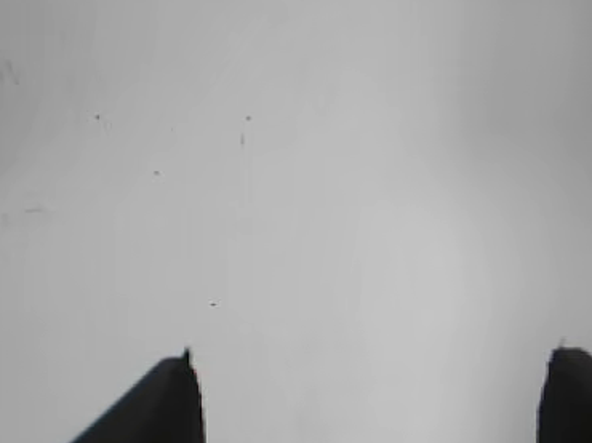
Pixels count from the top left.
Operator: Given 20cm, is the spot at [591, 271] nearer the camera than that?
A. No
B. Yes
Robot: A
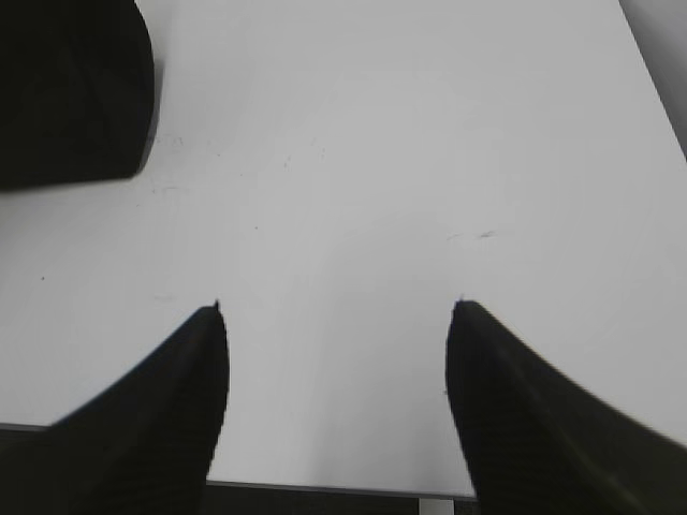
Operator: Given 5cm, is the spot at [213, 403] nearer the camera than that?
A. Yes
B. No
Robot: B
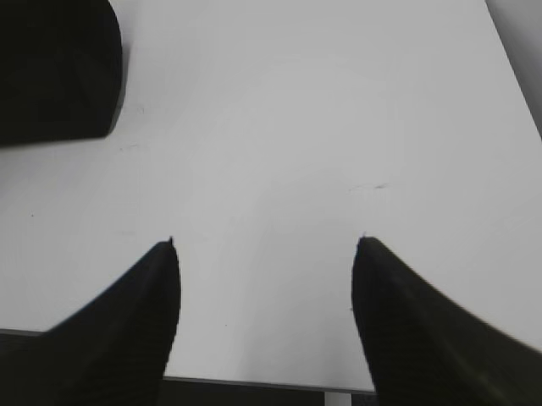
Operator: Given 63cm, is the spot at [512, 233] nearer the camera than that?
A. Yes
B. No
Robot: A
